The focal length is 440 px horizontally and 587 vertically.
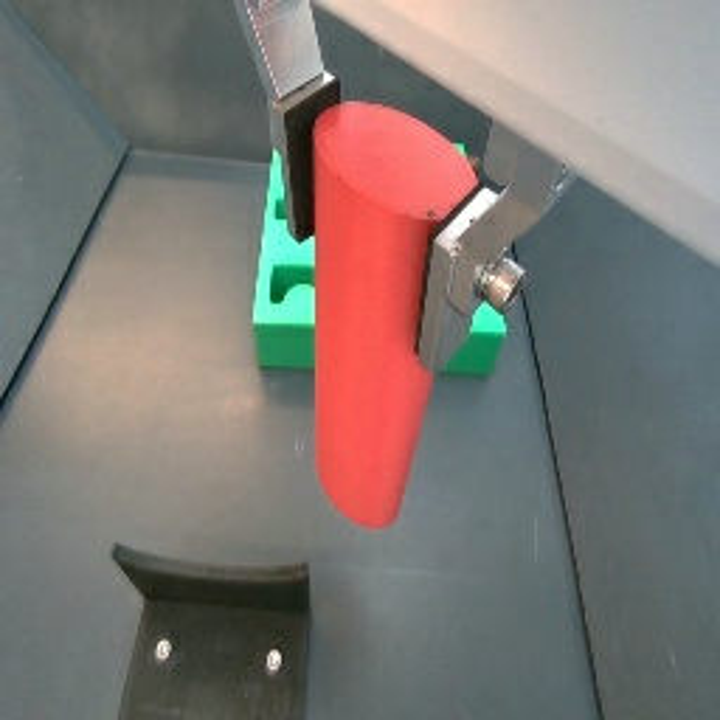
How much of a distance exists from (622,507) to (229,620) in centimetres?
30.4

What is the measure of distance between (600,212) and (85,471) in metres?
0.519

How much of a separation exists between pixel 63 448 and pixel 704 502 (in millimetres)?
494

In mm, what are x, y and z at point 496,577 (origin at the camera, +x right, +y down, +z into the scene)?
(115, 130, 346)

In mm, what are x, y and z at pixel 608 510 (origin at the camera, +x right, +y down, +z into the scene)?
(203, 89, 343)

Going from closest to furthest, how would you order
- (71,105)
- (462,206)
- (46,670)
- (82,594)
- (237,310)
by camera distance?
(462,206) < (46,670) < (82,594) < (237,310) < (71,105)

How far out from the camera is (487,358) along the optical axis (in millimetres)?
422

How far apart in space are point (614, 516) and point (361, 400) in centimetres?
27.3

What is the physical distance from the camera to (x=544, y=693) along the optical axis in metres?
0.311

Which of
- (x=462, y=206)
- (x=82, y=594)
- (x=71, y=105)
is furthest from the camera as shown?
(x=71, y=105)

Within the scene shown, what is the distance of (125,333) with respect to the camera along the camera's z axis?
1.416ft

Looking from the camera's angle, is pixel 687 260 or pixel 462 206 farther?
pixel 687 260

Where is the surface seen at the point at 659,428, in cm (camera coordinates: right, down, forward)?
(23.9, 4.0, 33.7)

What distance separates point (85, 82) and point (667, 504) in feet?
2.248

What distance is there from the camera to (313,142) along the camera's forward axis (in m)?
0.139

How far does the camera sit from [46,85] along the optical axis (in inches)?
19.77

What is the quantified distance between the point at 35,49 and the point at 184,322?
0.319 meters

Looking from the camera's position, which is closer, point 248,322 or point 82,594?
point 82,594

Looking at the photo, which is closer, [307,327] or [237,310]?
[307,327]

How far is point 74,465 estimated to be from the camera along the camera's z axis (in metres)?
0.364

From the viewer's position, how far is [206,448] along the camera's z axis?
0.380m

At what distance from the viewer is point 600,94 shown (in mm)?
62

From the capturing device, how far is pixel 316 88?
0.466ft
